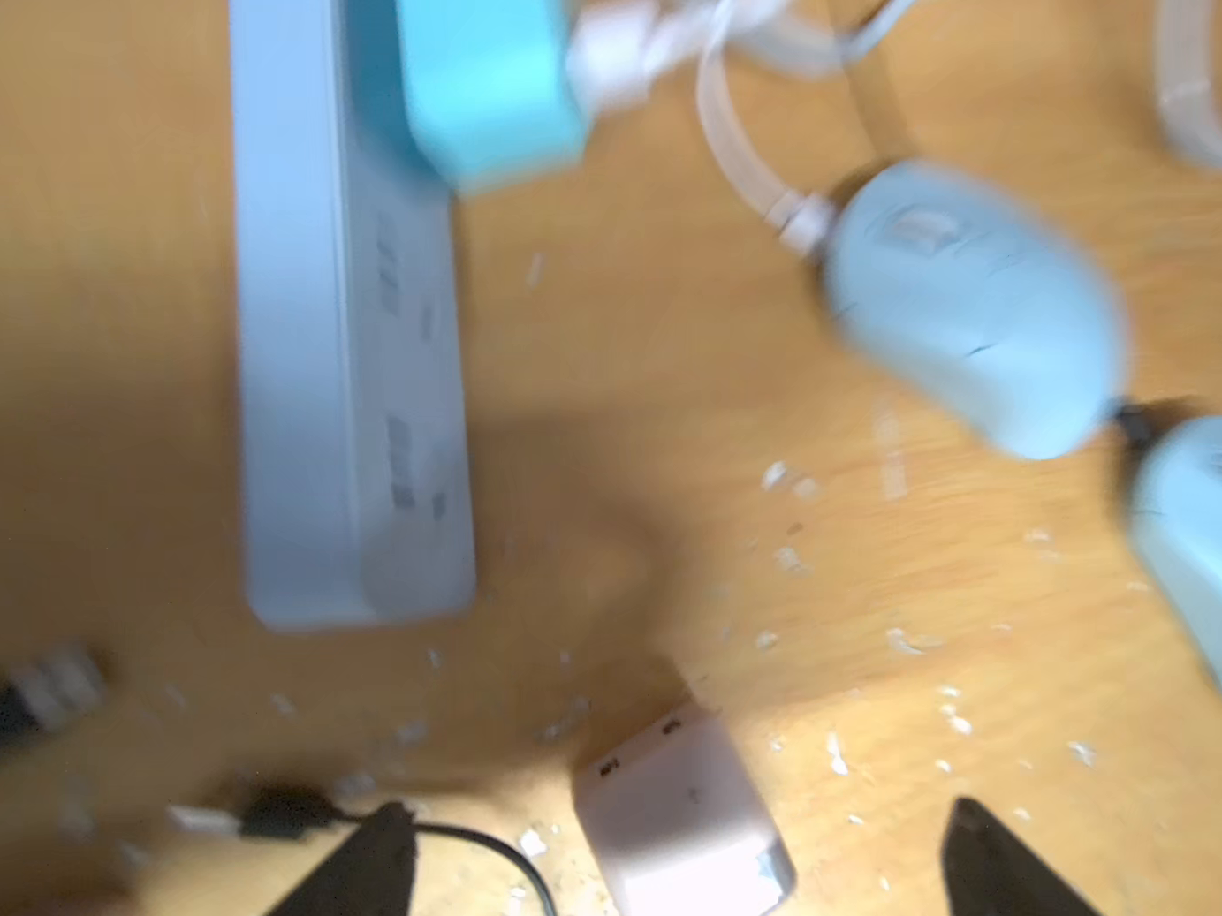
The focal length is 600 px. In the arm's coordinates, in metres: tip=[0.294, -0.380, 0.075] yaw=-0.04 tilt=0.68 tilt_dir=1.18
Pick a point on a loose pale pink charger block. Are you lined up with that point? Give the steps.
Loose pale pink charger block: at (679, 837)
Going straight down, the gripper lands at: (602, 738)
Gap right in the picture ~ 0.014 m
Gap up in the picture ~ -0.015 m
Picture right, in the arm's axes = (cos(yaw), sin(yaw)) = (cos(-0.04), sin(-0.04)) = (0.999, -0.040)
Picture up, in the arm's axes = (-sin(yaw), cos(yaw)) = (0.040, 0.999)
Move = gap right * picture right + gap up * picture up = 0.014 * (0.999, -0.040) + (-0.015) * (0.040, 0.999) = (0.013, -0.016) m
Goal = tip + move = (0.294, -0.380) + (0.013, -0.016) = (0.307, -0.396) m
Length of the move = sqrt(0.013**2 + (-0.016)**2) = 0.021 m
Lined up (within 0.02 m)? 0.021 >= 0.02, so no
